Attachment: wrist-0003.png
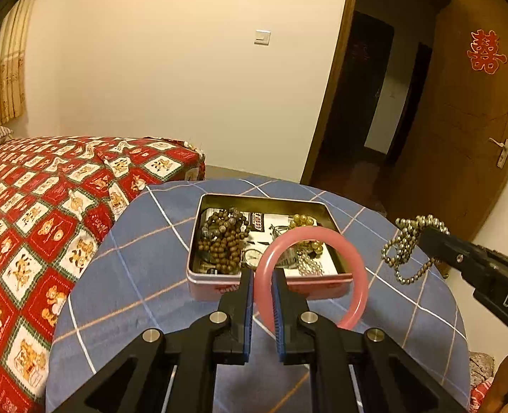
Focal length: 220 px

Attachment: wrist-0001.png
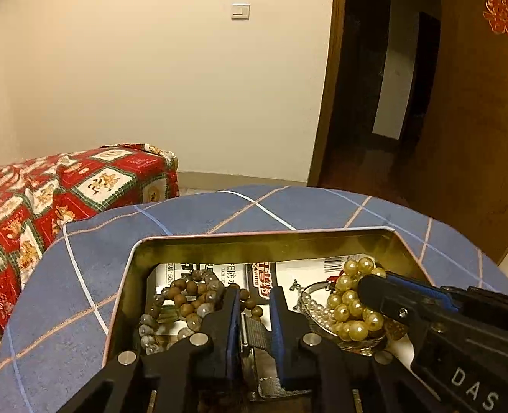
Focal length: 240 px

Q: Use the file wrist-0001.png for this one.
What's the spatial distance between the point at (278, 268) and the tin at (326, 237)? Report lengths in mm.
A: ~44 millimetres
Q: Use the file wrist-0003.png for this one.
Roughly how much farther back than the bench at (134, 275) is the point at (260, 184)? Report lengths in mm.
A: ~210 millimetres
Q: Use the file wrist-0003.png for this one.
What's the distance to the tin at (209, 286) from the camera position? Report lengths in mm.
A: ~213 millimetres
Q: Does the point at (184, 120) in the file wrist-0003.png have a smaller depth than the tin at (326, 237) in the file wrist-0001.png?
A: No
